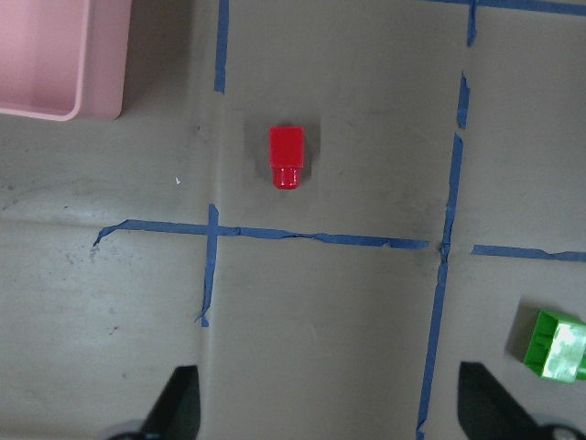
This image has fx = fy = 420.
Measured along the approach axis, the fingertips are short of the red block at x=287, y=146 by 24.2 cm.
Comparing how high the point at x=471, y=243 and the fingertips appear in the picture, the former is higher.
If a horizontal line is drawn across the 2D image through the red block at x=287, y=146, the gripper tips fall below it.
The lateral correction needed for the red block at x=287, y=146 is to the left.
